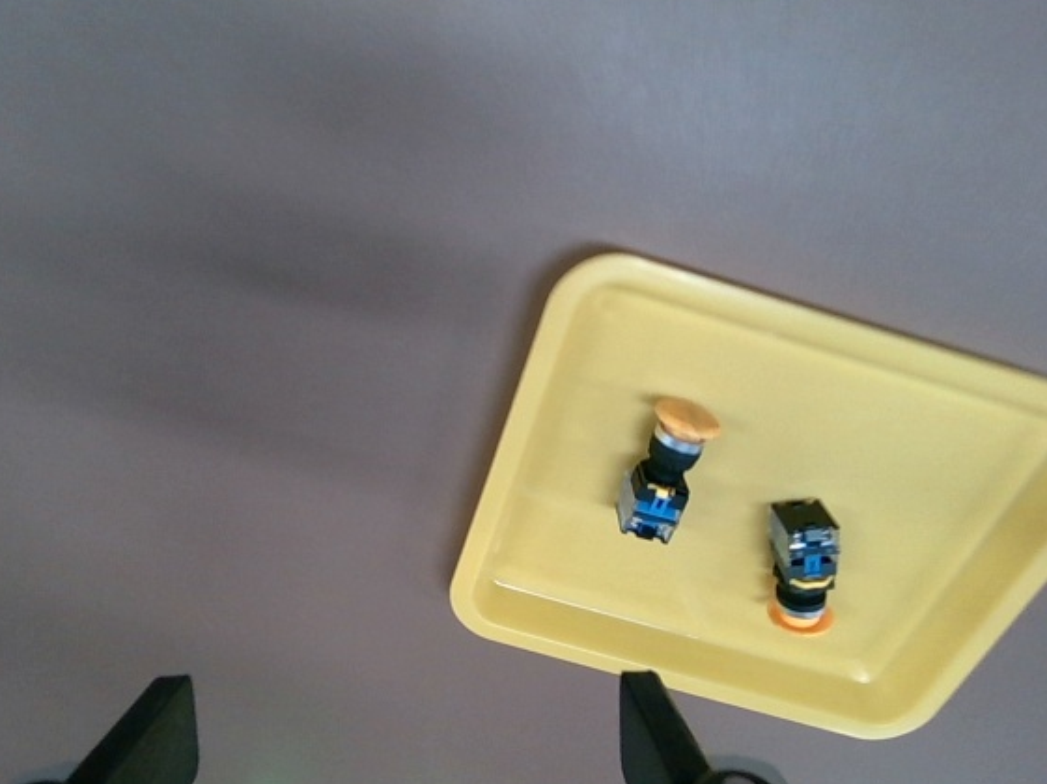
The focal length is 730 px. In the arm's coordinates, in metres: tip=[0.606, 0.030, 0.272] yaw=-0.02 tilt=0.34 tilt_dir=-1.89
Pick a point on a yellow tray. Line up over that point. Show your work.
Yellow tray: at (562, 516)
Going straight down, the gripper lands at: (482, 320)
Gap right in the picture ~ 0.053 m
Gap up in the picture ~ -0.130 m
Picture right, in the arm's axes = (cos(yaw), sin(yaw)) = (cos(-0.02), sin(-0.02)) = (1.000, -0.020)
Picture up, in the arm's axes = (-sin(yaw), cos(yaw)) = (0.020, 1.000)
Move = gap right * picture right + gap up * picture up = 0.053 * (1.000, -0.020) + (-0.130) * (0.020, 1.000) = (0.050, -0.131) m
New position = tip + move = (0.606, 0.030) + (0.050, -0.131) = (0.656, -0.101) m
Length of the move = sqrt(0.050**2 + (-0.131)**2) = 0.140 m
Already lined up (within 0.02 m)? 0.140 >= 0.02, so no
